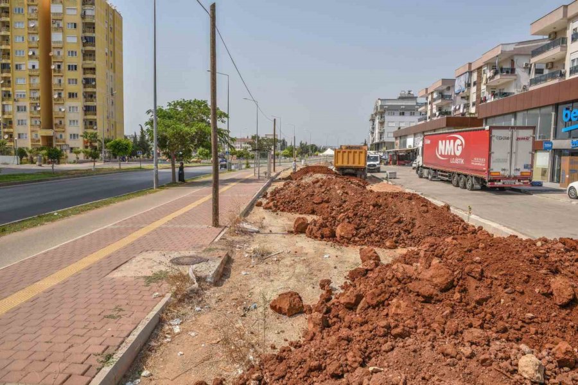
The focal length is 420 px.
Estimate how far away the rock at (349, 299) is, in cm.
569.5
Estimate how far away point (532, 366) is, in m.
3.90
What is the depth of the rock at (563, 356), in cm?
412.9
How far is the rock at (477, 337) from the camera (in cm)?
450.0
